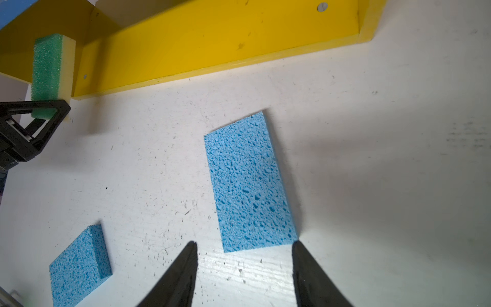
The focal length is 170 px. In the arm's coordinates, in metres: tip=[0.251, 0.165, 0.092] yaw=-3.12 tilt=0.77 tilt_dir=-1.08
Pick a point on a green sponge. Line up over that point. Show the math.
Green sponge: at (53, 64)
Going straight down, the gripper lands at: (274, 225)
Offset right in the image ≈ -0.295 m
Offset up in the image ≈ 0.194 m
Image right, in the arm's axes = (cos(yaw), sin(yaw)) = (cos(-3.12), sin(-3.12)) = (-1.000, -0.022)
Image up, in the arm's axes = (-sin(yaw), cos(yaw)) = (0.022, -1.000)
Move = offset right × image right + offset up × image up = -0.295 × (-1.000, -0.022) + 0.194 × (0.022, -1.000) = (0.299, -0.188) m
Goal = tip + move = (0.251, 0.165) + (0.299, -0.188) = (0.550, -0.023) m
Distance to move = √(0.299² + (-0.188)²) = 0.353 m
Already lined up (within 0.02 m)? 0.353 ≥ 0.02, so no
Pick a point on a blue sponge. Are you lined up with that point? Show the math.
Blue sponge: at (253, 210)
Going straight down, the gripper lands at: (274, 225)
Offset right in the image ≈ -0.020 m
Offset up in the image ≈ 0.011 m
Image right, in the arm's axes = (cos(yaw), sin(yaw)) = (cos(-3.12), sin(-3.12)) = (-1.000, -0.022)
Image up, in the arm's axes = (-sin(yaw), cos(yaw)) = (0.022, -1.000)
Move = offset right × image right + offset up × image up = -0.020 × (-1.000, -0.022) + 0.011 × (0.022, -1.000) = (0.020, -0.011) m
Goal = tip + move = (0.251, 0.165) + (0.020, -0.011) = (0.271, 0.154) m
Distance to move = √(0.020² + (-0.011)²) = 0.023 m
Lined up (within 0.02 m)? 0.023 ≥ 0.02, so no
